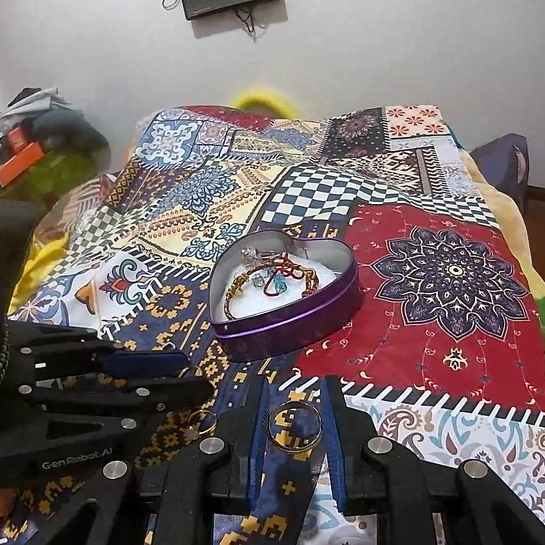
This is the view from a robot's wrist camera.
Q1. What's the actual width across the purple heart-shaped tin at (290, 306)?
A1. 9.4 cm

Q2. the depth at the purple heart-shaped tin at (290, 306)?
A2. 17.2 cm

